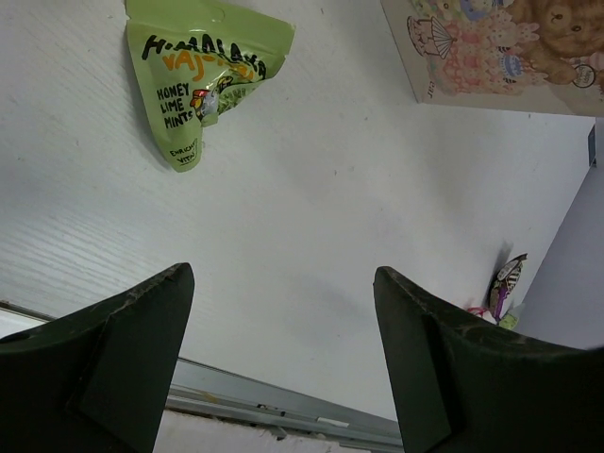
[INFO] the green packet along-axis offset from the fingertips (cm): 11.2
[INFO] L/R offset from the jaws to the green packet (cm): left by 4.4
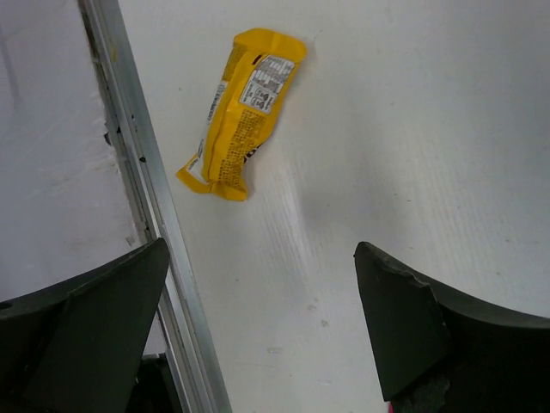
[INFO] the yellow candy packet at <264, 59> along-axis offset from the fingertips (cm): 15.1
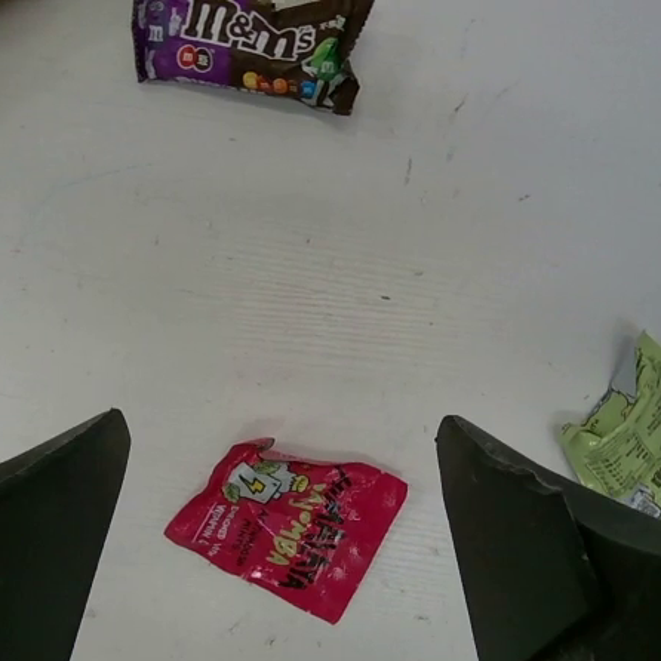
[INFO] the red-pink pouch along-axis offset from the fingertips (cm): 4.6
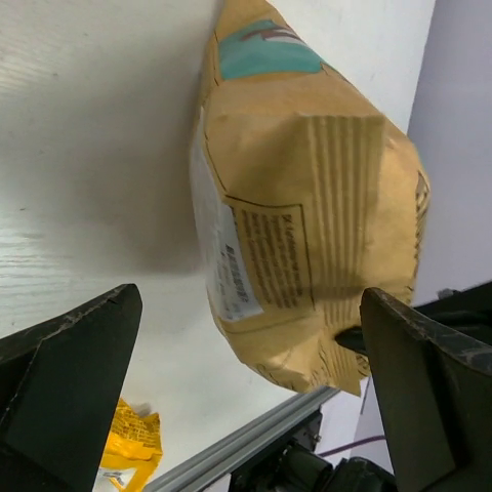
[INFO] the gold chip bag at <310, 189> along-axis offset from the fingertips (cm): 1.5
